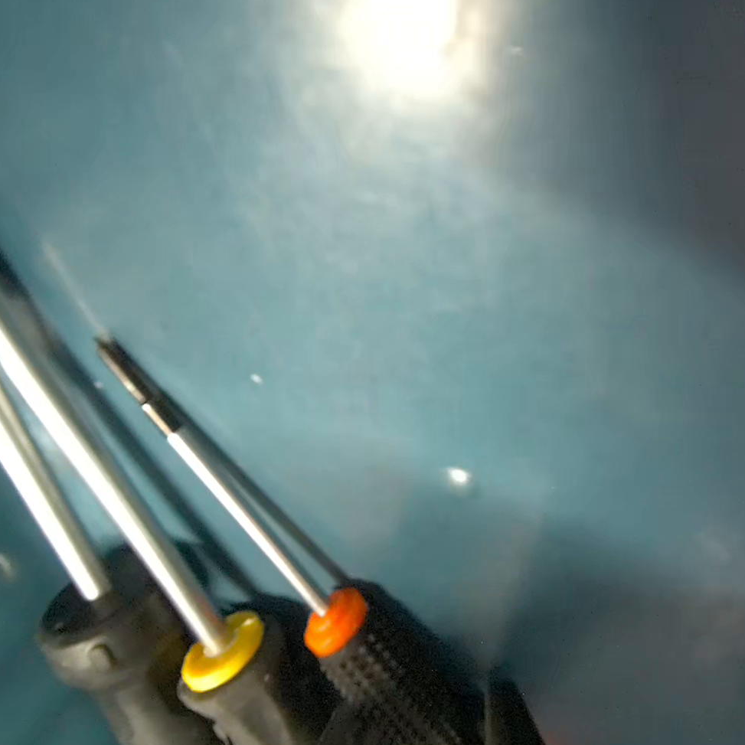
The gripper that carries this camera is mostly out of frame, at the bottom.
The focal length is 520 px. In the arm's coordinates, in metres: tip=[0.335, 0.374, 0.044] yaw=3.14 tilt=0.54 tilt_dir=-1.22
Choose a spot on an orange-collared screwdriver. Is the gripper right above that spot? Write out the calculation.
Orange-collared screwdriver: at (335, 620)
Where the gripper would land: (454, 740)
Gap right in the picture ≈ -0.018 m
Gap up in the picture ≈ 0.022 m
Picture right, in the arm's axes = (cos(yaw), sin(yaw)) = (cos(3.14), sin(3.14)) = (-1.000, 0.002)
Picture up, in the arm's axes = (-sin(yaw), cos(yaw)) = (-0.002, -1.000)
Move = gap right × picture right + gap up × picture up = -0.018 × (-1.000, 0.002) + 0.022 × (-0.002, -1.000) = (0.018, -0.022) m
Target = tip + move = (0.335, 0.374) + (0.018, -0.022) = (0.353, 0.352) m
Length of the move = √(0.018² + (-0.022)²) = 0.028 m
Lined up (within 0.02 m)? 0.028 ≥ 0.02, so no
